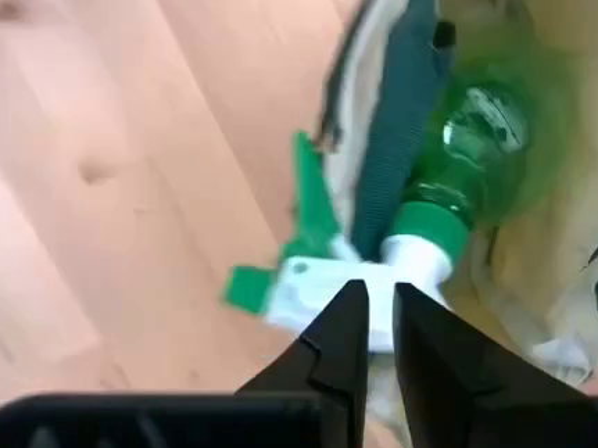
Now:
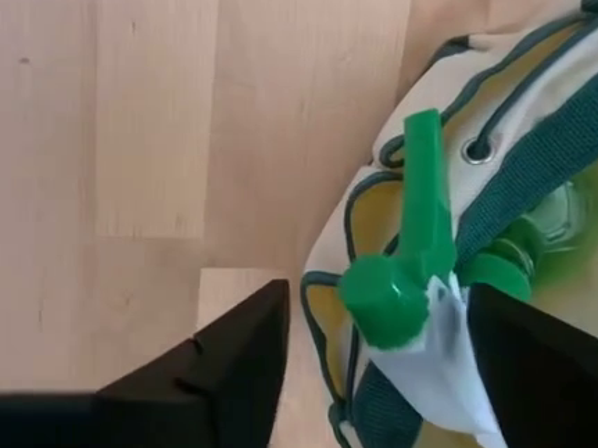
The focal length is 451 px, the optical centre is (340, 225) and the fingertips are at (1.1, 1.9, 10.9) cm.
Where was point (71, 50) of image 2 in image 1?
[152, 192]
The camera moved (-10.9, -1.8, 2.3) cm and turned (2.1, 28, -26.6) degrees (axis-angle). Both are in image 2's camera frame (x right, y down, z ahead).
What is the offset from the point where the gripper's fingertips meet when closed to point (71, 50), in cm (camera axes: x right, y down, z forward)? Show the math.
In image 1: (152, 192)
Lens distortion: small
Without the rotation = (152, 192) rotated by (-2.1, -28, 26.6) degrees = (-140, 19)
Parallax in x = -140 − 71 = -211 px
Pixels from centre = -140 − 340 = -480 px
Depth = (focal length × move right − pixels from centre × move ahead) ÷ parallax = (451 × (-10.9) − (-480) × 2.3) ÷ (-211) = (-4915.9 − (-1104)) ÷ (-211) = -3811.9 ÷ (-211) = 18.1 cm
Right of the camera = (x − centre x) × depth ÷ focal length = (71 − 340) × 18.1 ÷ 451 = -10.8 cm
Down from the camera = (y − centre y) × depth ÷ focal length = (50 − 225) × 18.1 ÷ 451 = -7.0 cm
From the fingertips = (right, down, depth) − fingertips = (-10.8, -7.0, 18.1) − (1.1, 1.9, 10.9) = (-11.9, -8.9, 7.2) cm
Is that point where the fingertips would close? no
